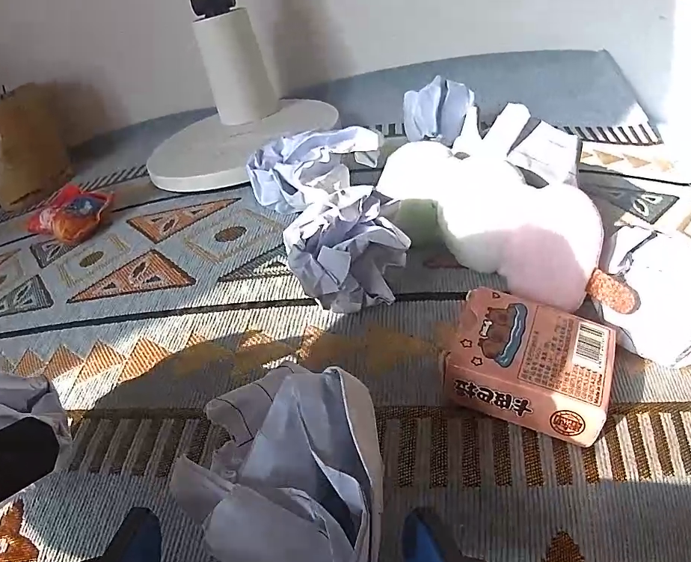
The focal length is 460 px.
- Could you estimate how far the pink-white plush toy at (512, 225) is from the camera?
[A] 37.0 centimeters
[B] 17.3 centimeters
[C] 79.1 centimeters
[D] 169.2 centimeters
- B
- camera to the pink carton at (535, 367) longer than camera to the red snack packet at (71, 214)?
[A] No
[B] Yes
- A
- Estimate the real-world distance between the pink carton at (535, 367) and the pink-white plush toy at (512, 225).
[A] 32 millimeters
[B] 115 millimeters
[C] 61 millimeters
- C
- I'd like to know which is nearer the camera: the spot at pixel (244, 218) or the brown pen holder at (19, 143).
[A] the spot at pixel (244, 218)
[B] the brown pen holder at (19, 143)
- A
